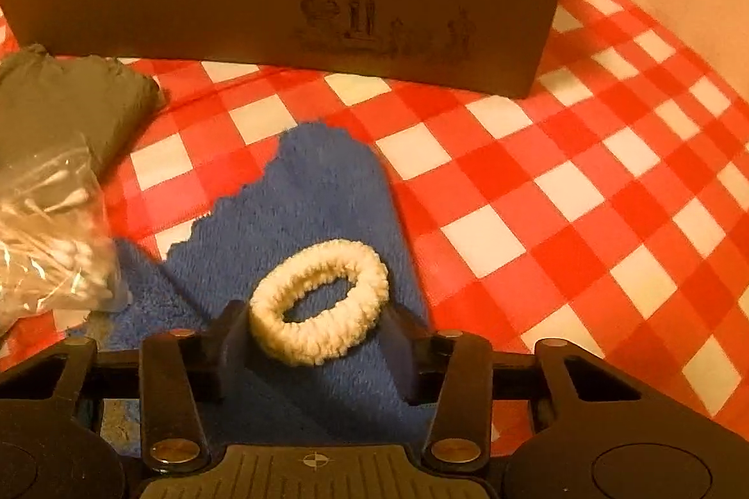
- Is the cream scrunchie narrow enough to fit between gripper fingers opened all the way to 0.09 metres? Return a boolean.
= True
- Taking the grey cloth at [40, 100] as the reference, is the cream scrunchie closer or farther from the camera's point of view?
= closer
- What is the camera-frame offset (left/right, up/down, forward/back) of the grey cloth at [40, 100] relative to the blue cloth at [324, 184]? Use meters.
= left: 0.169, up: 0.053, forward: 0.052
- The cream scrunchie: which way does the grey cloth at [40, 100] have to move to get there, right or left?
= right
